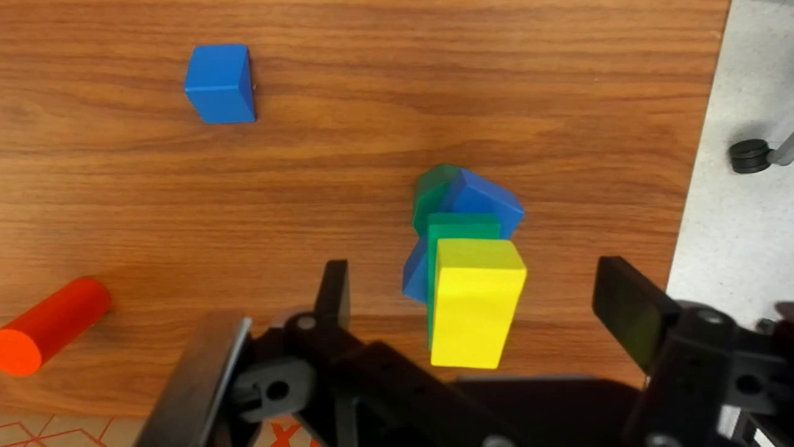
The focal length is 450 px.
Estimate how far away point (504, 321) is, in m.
0.18
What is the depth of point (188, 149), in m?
0.28
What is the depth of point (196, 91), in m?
0.24
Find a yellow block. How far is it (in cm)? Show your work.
Location: (481, 269)
Endpoints: (436, 301), (516, 305)
Apparent size = sqrt((516 - 436)^2 + (305 - 301)^2) = 80 px
Real size ≈ 3.1 cm
Distance from the camera = focal length * real size / apparent size = 450 * 3.1 / 80 = 17.4 cm
